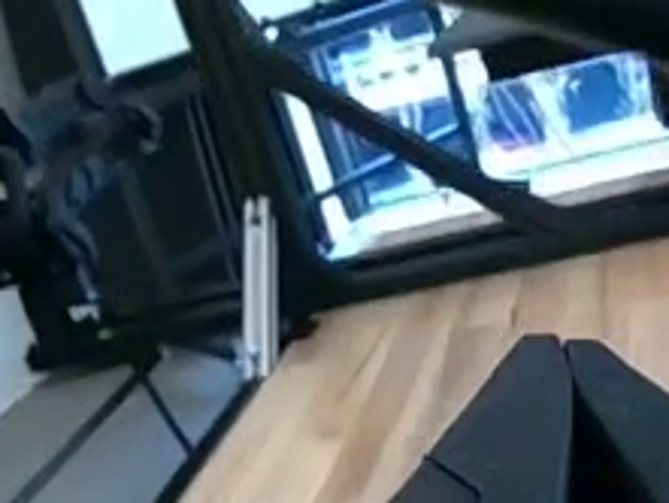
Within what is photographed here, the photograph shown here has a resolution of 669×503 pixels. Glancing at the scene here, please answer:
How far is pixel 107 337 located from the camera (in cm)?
91.2

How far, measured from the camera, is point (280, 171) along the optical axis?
2.615 ft

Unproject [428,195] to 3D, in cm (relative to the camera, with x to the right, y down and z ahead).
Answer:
(8.5, -5.0, 85.6)

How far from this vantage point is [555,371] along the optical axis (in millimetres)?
93

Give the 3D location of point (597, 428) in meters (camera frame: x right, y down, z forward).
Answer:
(0.022, 0.015, 0.080)

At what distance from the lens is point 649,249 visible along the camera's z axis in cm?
73.0

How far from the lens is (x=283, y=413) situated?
2.252 feet

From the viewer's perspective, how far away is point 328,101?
77.5cm

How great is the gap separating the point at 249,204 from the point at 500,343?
25.3cm

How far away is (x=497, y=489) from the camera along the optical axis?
6.9 cm

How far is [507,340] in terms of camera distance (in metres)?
0.669

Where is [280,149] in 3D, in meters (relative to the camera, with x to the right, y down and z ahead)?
(-0.040, -0.082, 0.796)

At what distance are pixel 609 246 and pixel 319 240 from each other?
0.792ft

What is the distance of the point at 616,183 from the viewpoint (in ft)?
2.657
